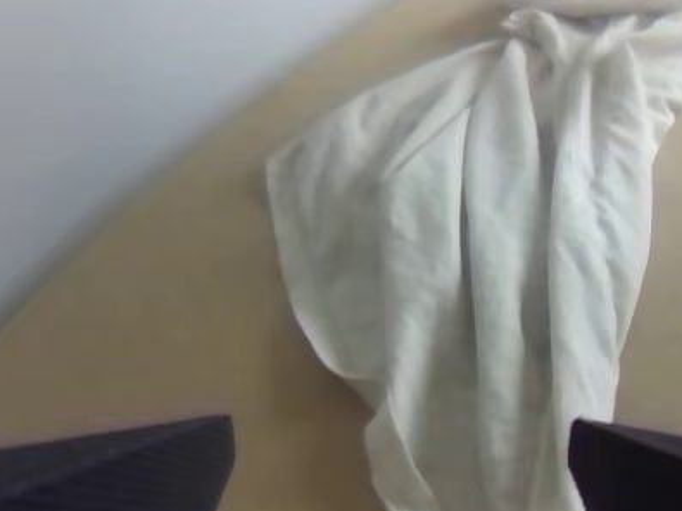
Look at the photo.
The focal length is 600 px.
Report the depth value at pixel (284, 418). Roughly 0.338 meters.
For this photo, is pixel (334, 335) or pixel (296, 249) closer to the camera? Pixel (334, 335).
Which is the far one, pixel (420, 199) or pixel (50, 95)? Pixel (50, 95).
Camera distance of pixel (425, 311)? Roughly 0.324 meters.
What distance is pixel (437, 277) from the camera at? Roughly 0.333 meters.
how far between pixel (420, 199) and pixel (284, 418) Roughly 0.156 meters.
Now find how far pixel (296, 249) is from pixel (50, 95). Roughly 0.327 meters.
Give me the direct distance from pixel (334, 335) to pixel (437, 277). Roughly 0.076 meters.
